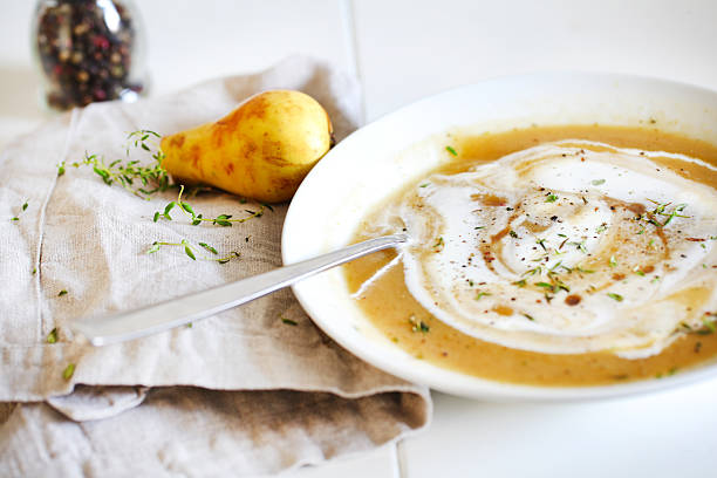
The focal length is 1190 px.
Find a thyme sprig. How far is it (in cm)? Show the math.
Position in the image: (199, 217)
Edge pixels: (156, 211), (272, 210)
Apparent size = √((272 − 156)² + (211 − 210)²) = 116 px
Physical size ≈ 5.7 cm
Depth = focal length × physical size / apparent size = 1190 × 5.7 / 116 = 58.5 cm
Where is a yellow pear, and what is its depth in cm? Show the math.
Position in the image: (254, 147)
Edge pixels: (164, 168), (332, 129)
Apparent size = √((332 − 164)² + (168 − 129)²) = 172 px
Physical size ≈ 8.7 cm
Depth = focal length × physical size / apparent size = 1190 × 8.7 / 172 = 60.2 cm
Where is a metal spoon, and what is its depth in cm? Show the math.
Position in the image: (218, 298)
Edge pixels: (87, 337), (405, 237)
Apparent size = √((405 − 87)² + (337 − 237)²) = 333 px
Physical size ≈ 13.6 cm
Depth = focal length × physical size / apparent size = 1190 × 13.6 / 333 = 48.6 cm
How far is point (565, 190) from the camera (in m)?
0.586
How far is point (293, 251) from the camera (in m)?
0.539
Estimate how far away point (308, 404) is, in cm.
49.9
